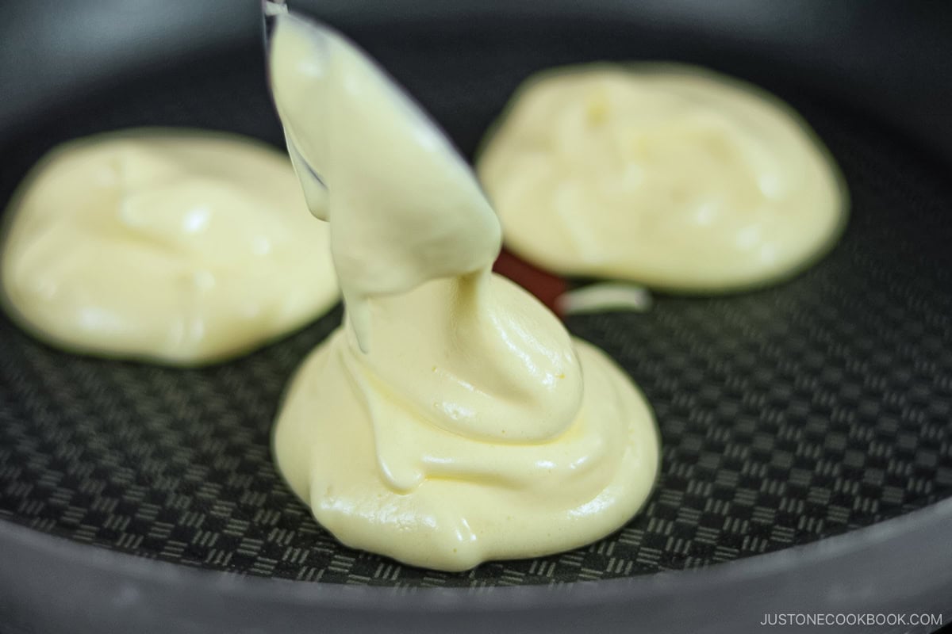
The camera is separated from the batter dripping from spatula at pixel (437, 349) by 35.6 cm.
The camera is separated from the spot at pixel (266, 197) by 44.0 cm.
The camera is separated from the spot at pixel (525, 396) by 35.4 cm.
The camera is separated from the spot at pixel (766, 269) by 43.3 cm.
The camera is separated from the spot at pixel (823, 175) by 45.5 cm.
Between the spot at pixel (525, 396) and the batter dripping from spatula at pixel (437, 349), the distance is 2.0 cm.
